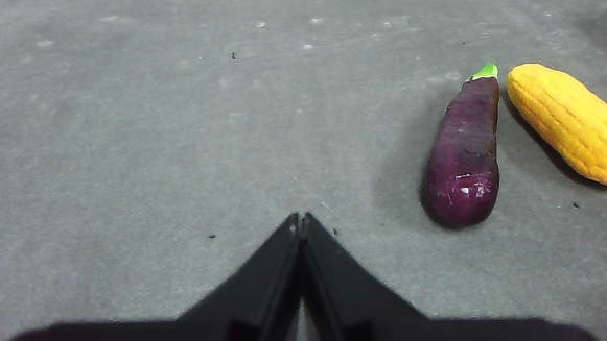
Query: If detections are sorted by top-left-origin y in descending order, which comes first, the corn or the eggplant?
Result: the eggplant
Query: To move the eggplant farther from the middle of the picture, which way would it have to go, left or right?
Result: right
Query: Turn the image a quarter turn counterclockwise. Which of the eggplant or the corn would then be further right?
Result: the eggplant
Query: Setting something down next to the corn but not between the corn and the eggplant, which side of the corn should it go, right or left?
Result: right
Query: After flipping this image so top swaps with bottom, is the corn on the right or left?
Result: right
